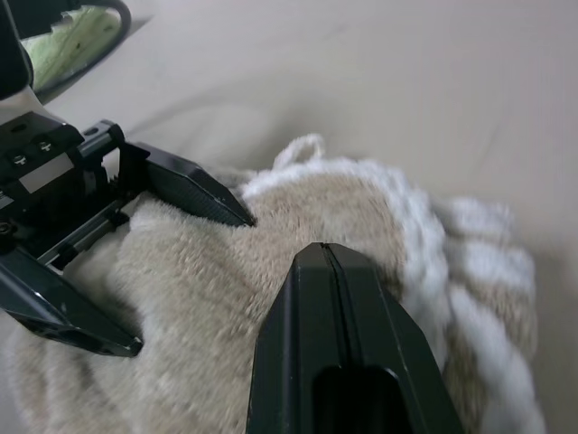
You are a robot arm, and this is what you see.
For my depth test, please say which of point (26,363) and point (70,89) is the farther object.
point (70,89)
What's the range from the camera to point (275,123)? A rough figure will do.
22 cm
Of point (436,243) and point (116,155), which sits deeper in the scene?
point (116,155)
